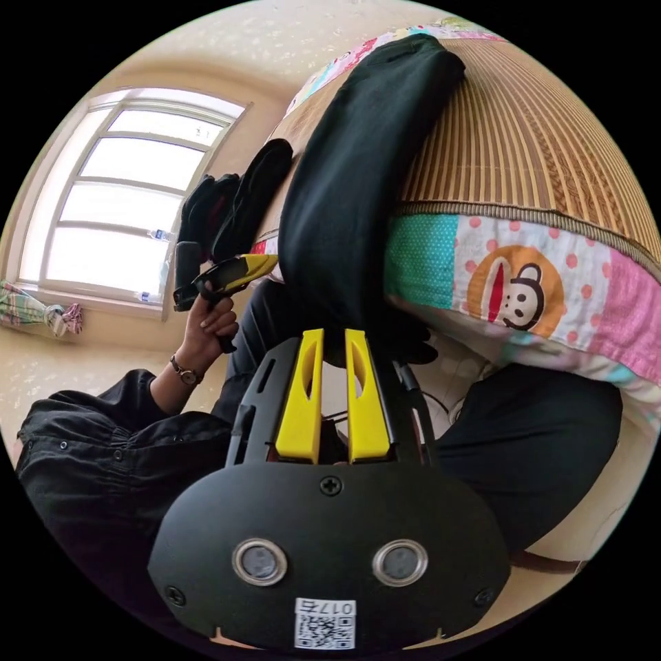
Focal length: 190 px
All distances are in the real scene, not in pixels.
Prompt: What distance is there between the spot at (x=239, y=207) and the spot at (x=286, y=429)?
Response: About 46 cm, straight-line.

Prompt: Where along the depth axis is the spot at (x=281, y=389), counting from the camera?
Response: Maybe 8 cm.

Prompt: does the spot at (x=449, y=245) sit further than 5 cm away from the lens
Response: Yes.

